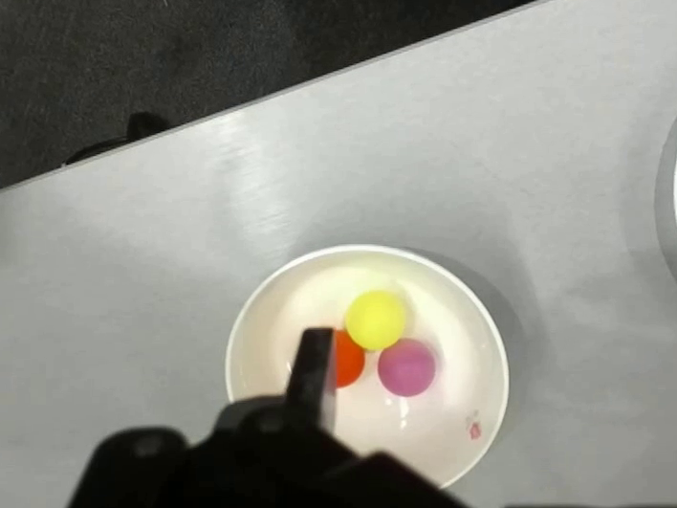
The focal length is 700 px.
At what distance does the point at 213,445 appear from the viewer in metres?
0.119

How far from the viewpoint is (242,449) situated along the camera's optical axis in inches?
4.40

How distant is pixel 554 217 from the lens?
45.7cm

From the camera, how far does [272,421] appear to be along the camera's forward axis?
116mm

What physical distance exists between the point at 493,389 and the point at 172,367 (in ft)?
0.798

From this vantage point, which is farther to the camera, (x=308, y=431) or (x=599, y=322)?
(x=599, y=322)

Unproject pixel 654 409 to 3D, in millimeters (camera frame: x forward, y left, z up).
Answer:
(486, -226, -111)

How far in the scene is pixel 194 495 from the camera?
11.1cm

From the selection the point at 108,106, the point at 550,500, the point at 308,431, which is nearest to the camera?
the point at 308,431

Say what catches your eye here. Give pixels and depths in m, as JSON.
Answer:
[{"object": "ball", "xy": [406, 368], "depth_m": 0.454}, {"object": "bowl", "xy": [454, 441], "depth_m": 0.453}]

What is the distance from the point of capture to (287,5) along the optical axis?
1171 millimetres

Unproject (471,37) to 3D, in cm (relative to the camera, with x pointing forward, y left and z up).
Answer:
(43.5, -8.3, 13.5)

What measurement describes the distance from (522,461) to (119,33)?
1033 mm

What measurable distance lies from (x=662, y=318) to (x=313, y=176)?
0.843ft

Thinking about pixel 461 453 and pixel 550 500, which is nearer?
pixel 461 453

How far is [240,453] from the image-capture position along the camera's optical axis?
0.112 metres

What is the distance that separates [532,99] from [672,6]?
0.097 metres

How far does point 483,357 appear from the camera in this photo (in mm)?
453
